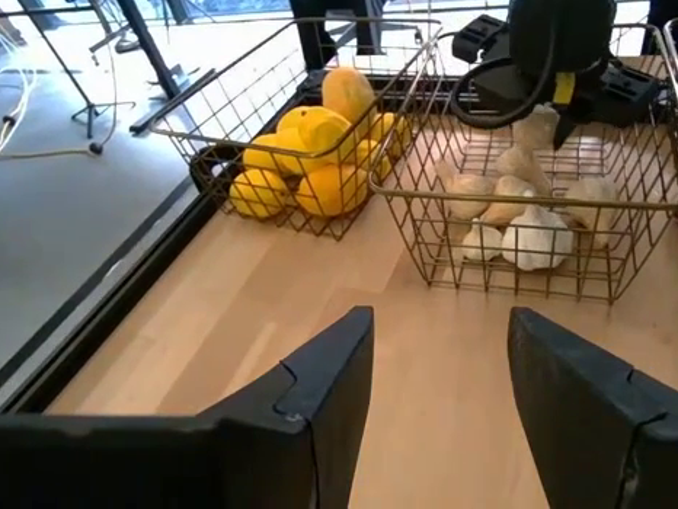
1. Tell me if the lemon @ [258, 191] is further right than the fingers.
no
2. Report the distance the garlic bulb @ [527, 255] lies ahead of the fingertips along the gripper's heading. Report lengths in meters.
Estimated 0.281 meters.
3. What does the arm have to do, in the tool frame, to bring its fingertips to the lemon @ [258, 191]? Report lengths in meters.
In the end effector's frame, the offset from the fingertips to the lemon @ [258, 191] is 0.158 meters to the left, 0.055 meters down and 0.393 meters forward.
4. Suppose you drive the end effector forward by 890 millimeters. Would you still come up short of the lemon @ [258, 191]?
no
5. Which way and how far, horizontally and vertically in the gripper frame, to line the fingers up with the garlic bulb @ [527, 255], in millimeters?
Go 100 millimeters to the right and 85 millimeters down.
